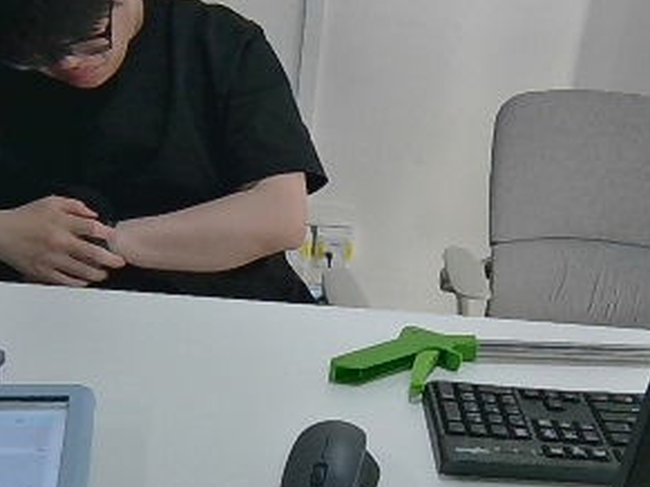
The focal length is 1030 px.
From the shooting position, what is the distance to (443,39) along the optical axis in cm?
227.6

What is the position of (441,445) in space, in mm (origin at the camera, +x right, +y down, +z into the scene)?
(97, 170, 853)

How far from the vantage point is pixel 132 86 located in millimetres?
1357

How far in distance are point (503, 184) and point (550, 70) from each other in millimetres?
694

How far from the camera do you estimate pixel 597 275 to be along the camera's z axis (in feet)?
5.687

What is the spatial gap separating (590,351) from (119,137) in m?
0.654

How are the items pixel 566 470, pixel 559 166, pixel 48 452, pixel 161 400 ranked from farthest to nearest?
pixel 559 166 → pixel 161 400 → pixel 566 470 → pixel 48 452

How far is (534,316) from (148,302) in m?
0.836

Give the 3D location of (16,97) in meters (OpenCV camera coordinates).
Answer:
(-0.386, -0.182, 1.349)

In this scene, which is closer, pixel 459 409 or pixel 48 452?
pixel 48 452

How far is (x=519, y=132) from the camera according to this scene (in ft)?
5.541

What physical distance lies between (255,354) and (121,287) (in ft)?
1.255

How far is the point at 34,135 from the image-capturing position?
1.346 m

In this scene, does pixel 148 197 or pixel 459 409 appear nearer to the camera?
pixel 459 409

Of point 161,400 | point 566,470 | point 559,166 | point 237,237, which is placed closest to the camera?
point 566,470

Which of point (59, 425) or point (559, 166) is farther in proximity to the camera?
point (559, 166)

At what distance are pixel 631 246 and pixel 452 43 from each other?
0.727 meters

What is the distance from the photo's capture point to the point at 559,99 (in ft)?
5.523

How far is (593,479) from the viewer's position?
83.9cm

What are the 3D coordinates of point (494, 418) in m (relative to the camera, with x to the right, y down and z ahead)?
(0.149, 0.154, 0.894)

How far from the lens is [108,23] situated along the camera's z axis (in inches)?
50.01

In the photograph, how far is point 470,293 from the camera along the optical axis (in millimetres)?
1517

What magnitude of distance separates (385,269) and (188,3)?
3.791ft
